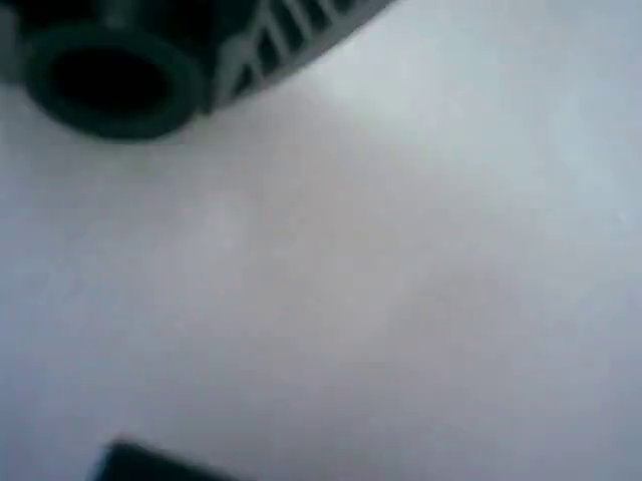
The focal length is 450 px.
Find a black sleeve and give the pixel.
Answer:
(110, 86)

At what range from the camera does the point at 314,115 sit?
0.11 m

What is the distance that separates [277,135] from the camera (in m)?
0.12

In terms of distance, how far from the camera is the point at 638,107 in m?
0.11

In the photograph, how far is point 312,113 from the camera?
113 mm
